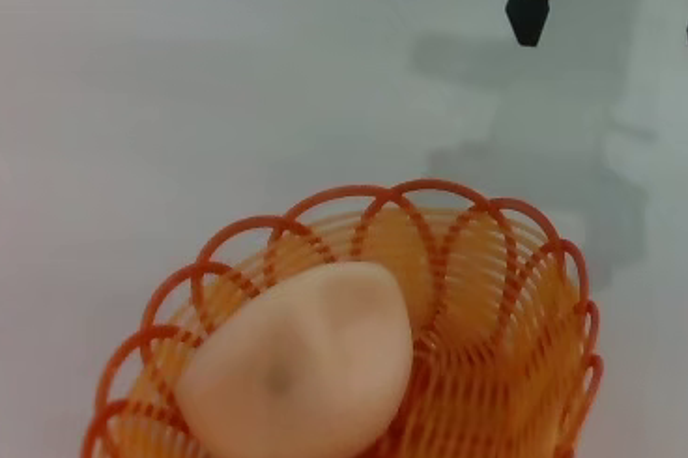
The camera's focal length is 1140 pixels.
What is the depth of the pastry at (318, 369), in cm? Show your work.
Actual span: about 7.0 cm
Endpoints: (198, 438), (408, 318)
Apparent span = sqrt((408 - 198)^2 + (438 - 318)^2) = 242 px
Depth = focal length * actual span / apparent span = 1140 * 7.0 / 242 = 33.0 cm
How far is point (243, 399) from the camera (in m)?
0.317
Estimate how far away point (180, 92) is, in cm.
54.0
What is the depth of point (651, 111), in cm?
54.3
